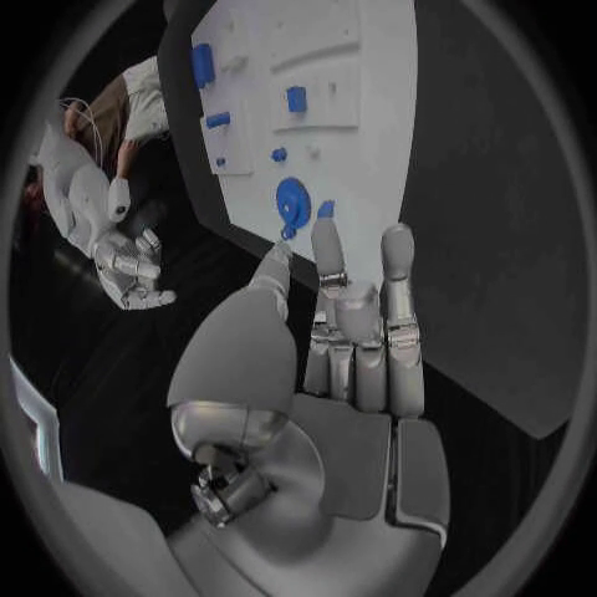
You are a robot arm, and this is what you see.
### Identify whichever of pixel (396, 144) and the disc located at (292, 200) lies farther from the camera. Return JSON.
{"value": "disc located at (292, 200)"}

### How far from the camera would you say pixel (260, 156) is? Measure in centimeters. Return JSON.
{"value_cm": 21.8}

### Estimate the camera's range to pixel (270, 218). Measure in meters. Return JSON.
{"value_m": 0.287}

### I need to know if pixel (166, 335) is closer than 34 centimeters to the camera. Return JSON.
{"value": false}

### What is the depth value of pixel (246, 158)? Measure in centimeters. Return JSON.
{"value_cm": 22.7}

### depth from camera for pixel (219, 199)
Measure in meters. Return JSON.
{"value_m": 0.383}

